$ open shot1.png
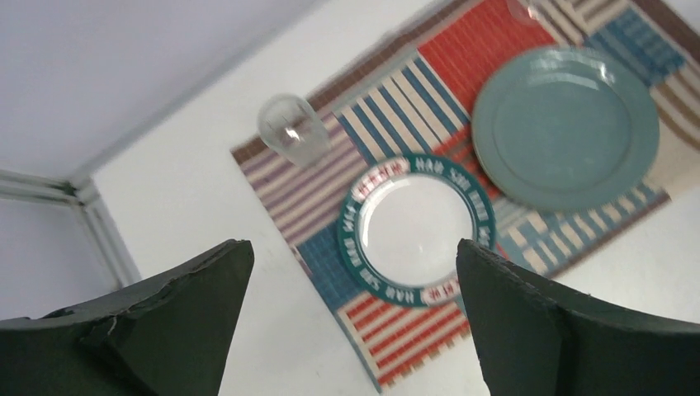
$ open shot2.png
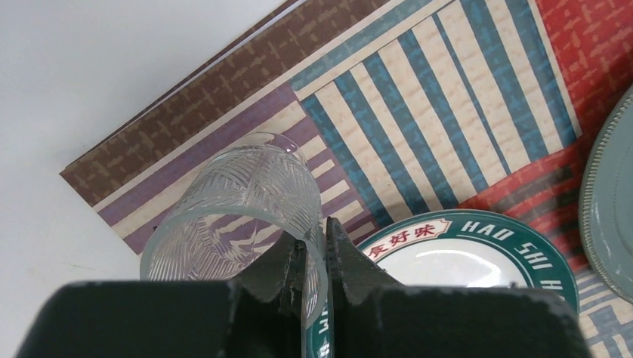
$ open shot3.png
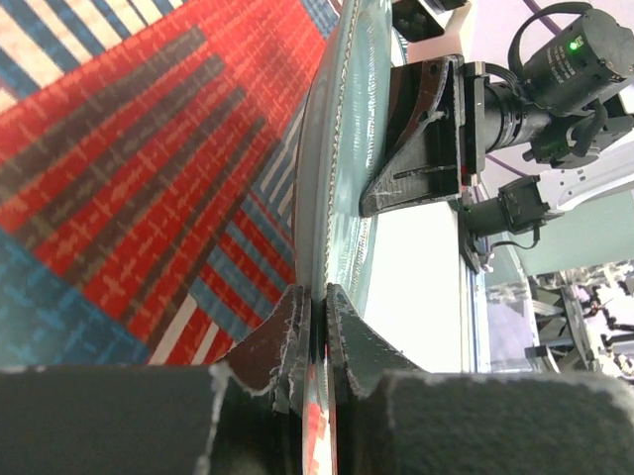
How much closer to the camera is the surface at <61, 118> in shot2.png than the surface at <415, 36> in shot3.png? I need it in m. 0.125
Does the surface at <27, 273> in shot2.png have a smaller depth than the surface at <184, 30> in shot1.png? Yes
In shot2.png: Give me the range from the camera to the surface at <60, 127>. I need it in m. 0.215
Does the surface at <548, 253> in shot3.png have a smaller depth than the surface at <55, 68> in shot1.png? No
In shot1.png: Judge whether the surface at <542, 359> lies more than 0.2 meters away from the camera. No
